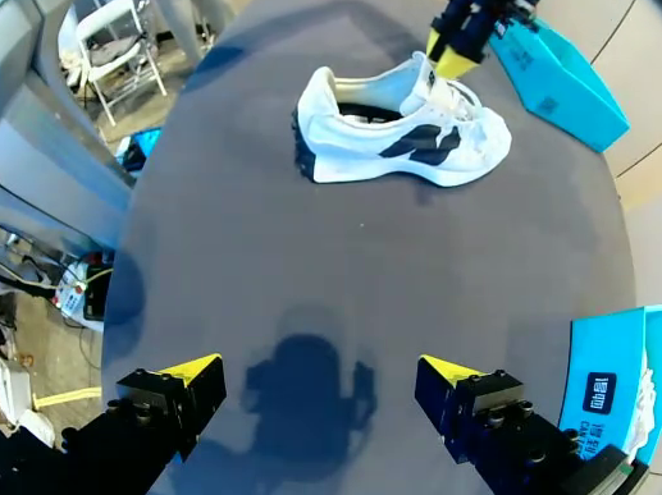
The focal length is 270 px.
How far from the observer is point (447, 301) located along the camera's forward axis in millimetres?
274

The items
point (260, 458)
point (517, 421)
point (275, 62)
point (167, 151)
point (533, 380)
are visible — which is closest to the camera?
point (517, 421)

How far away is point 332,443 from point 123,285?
305mm

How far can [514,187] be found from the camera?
32.6 centimetres

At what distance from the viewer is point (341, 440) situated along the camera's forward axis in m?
0.226

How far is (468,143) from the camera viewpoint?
0.271 meters

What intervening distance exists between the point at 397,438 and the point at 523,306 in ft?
0.729

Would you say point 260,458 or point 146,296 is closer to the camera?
point 260,458

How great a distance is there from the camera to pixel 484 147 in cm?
27.3

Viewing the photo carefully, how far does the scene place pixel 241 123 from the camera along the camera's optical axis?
331mm

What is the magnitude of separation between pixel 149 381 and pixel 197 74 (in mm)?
500

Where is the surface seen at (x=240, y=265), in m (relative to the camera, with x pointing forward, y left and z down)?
(0.275, 0.096, 0.018)

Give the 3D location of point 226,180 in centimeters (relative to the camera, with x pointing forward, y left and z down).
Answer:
(30.4, 12.7, -8.2)

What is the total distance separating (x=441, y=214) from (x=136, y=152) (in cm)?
107.7

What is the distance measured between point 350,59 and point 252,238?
354 mm

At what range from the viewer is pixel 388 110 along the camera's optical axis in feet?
0.929

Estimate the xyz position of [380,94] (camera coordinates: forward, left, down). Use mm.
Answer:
(262, -56, -172)

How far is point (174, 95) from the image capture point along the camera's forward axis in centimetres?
134.3

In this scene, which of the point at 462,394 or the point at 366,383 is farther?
the point at 366,383

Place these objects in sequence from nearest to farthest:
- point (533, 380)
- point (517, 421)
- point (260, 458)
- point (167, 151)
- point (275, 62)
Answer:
point (517, 421), point (260, 458), point (533, 380), point (167, 151), point (275, 62)

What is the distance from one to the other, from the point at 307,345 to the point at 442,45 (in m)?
0.325

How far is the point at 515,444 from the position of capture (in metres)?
0.044
